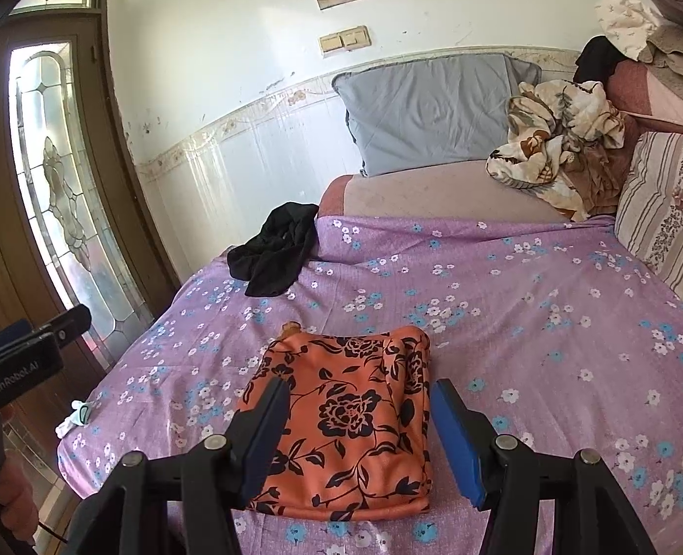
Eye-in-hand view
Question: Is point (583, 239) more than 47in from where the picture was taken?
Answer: No.

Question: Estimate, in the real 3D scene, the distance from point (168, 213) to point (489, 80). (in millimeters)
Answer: Estimated: 1467mm.

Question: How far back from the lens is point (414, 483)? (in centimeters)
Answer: Roughly 21cm from the viewpoint.

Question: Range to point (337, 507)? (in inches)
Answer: I'd estimate 9in.

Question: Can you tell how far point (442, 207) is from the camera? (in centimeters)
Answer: It's 74cm away.

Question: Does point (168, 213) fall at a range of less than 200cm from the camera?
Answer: Yes.

